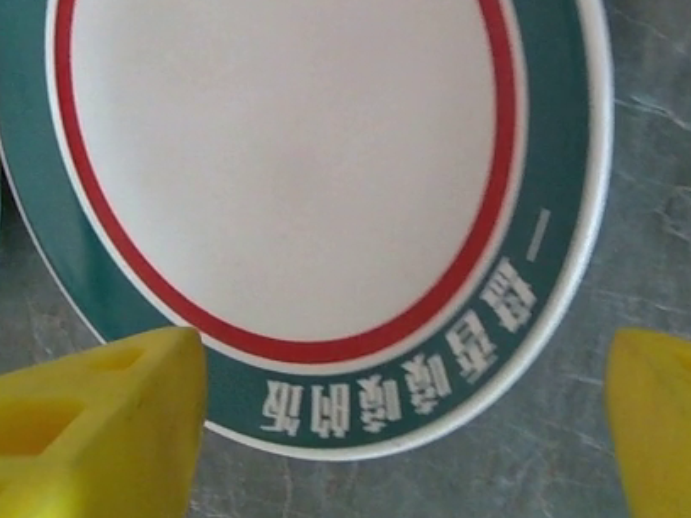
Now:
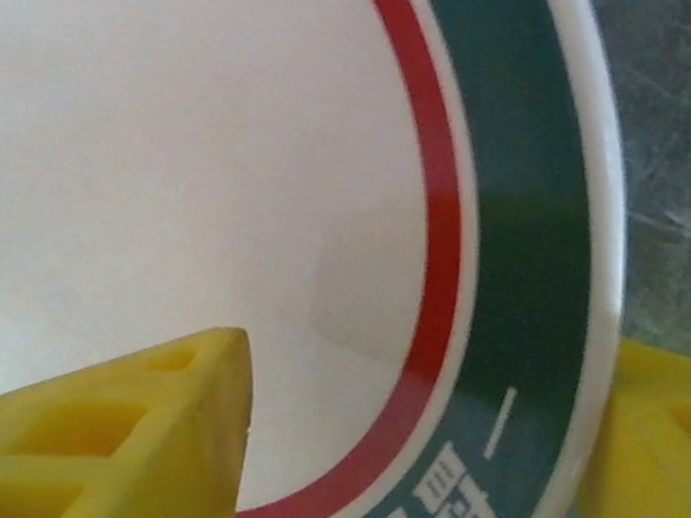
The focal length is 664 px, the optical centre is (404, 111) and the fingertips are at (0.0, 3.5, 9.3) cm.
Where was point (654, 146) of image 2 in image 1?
[623, 53]
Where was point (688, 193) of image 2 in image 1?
[645, 83]
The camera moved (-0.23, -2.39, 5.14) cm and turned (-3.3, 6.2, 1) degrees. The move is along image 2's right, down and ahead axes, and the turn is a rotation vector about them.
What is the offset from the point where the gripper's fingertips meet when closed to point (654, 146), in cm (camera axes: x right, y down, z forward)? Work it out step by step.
In image 1: (623, 53)
Lens distortion: small
Corrected for the turn = (623, 53) rotated by (3.3, -6.2, -1) degrees = (546, 13)
Parallax in y = 13 - 146 = -133 px
Pixels from centre = 13 - 111 = -98 px
Depth = (focal length * move down - pixels from centre * move ahead) / parallax = (664 * (-2.39) - (-98) * 5.14) / (-133) = (-1586.96 - (-503.72)) / (-133) = -1083.24 / (-133) = 8.1 cm
Right of the camera = (x - centre x) * depth / focal length = (654 - 404) * 8.1 / 664 = 3.0 cm
Down from the camera = (y - centre y) * depth / focal length = (146 - 111) * 8.1 / 664 = 0.4 cm
Offset = (right, down, depth) - fingertips = (3.0, 0.4, 8.1) - (0.0, 3.5, 9.3) = (3.0, -3.1, -1.2) cm
Is that point where the fingertips would close? no
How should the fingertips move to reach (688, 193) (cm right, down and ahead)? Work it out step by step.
In image 1: (645, 83)
Lens distortion: small
Corrected for the turn = (645, 83) rotated by (3.3, -6.2, -1) degrees = (566, 43)
Parallax in y = 43 - 193 = -150 px
Pixels from centre = 43 - 111 = -68 px
Depth = (focal length * move down - pixels from centre * move ahead) / parallax = (664 * (-2.39) - (-68) * 5.14) / (-150) = (-1586.96 - (-349.52)) / (-150) = -1237.44 / (-150) = 8.2 cm
Right of the camera = (x - centre x) * depth / focal length = (688 - 404) * 8.2 / 664 = 3.5 cm
Down from the camera = (y - centre y) * depth / focal length = (193 - 111) * 8.2 / 664 = 1.0 cm
Offset = (right, down, depth) - fingertips = (3.5, 1.0, 8.2) - (0.0, 3.5, 9.3) = (3.5, -2.5, -1.1) cm
Is that point where the fingertips would close? no
